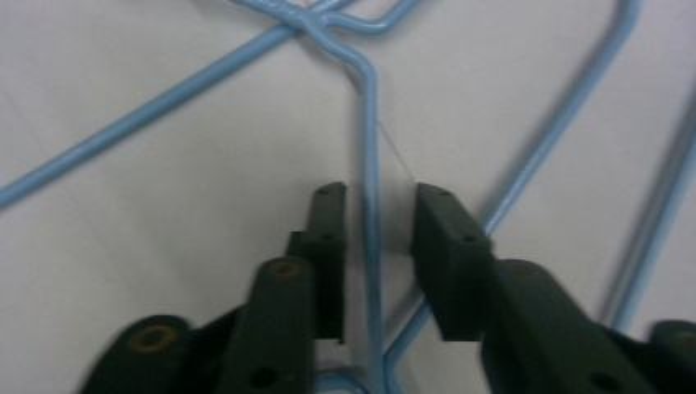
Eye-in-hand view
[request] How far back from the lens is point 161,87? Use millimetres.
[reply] 106 millimetres
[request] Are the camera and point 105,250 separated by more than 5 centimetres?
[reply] yes
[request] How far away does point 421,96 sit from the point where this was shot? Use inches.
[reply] 4.2 inches
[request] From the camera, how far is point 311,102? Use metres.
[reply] 0.107 metres
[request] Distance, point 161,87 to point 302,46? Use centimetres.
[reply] 4.4 centimetres
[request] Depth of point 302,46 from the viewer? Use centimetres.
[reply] 10.6 centimetres
